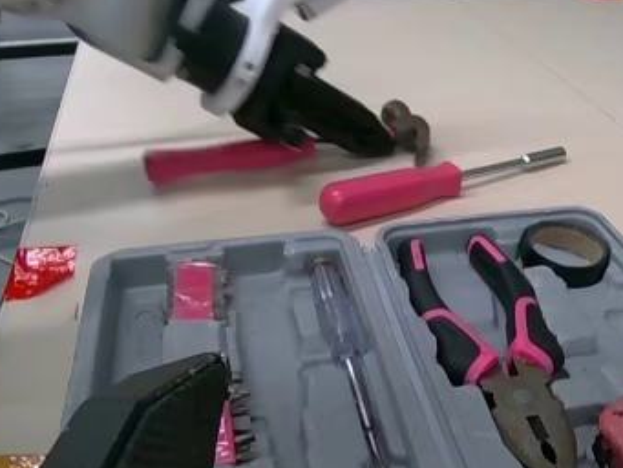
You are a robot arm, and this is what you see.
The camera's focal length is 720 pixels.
1. Give me the range from the camera to the point at (x=145, y=300).
a) 18.0 inches
b) 12.9 inches
b
2. From the camera's point of view, is the point at (x=508, y=33) or the point at (x=53, y=342) farther away?
a) the point at (x=53, y=342)
b) the point at (x=508, y=33)
b
3. Please report the distance between the lens and the point at (x=421, y=167).
a) 11.0 inches
b) 27.8 inches
c) 17.5 inches
d) 7.0 inches
c
4. Which one is more distant from the lens: the point at (x=426, y=216) or the point at (x=349, y=295)?
a) the point at (x=349, y=295)
b) the point at (x=426, y=216)
b
5. Tell me the distance from the viewpoint to the point at (x=48, y=291).
a) 9.4 inches
b) 6.4 inches
c) 13.8 inches
c
6. Please compute the straight-line distance between the point at (x=48, y=291) and the point at (x=349, y=295).
a) 12.2 inches
b) 5.6 inches
b
7. How distant is the point at (x=426, y=216) from the point at (x=508, y=33)?
a) 57.8 inches
b) 7.3 inches
c) 29.0 inches
d) 14.6 inches
d
8. Tell me the distance between the point at (x=145, y=300) and the point at (x=53, y=342).
a) 1.6 inches
b) 1.0 inches
a
